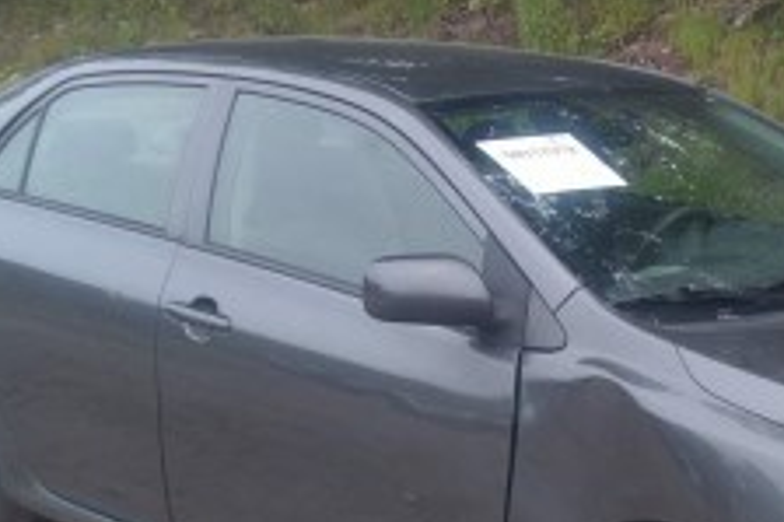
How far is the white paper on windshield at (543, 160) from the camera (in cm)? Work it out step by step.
Edge pixels: (478, 146), (626, 182)
Physical size: about 37.5 cm
Size in the image = sqrt((626 - 478)^2 + (182 - 146)^2) = 152 px
Focal length: about 1920 px
Distance = focal length * physical size / size in the image = 1920 * 37.5 / 152 = 473.7 cm
